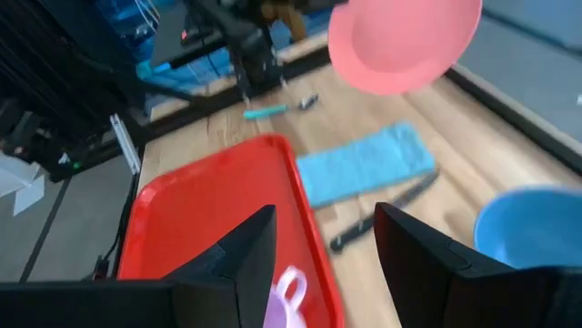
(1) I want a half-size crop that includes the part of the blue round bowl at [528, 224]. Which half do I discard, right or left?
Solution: left
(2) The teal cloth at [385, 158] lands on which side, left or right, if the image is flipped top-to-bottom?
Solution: right
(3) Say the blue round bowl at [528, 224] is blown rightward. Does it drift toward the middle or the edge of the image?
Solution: the edge
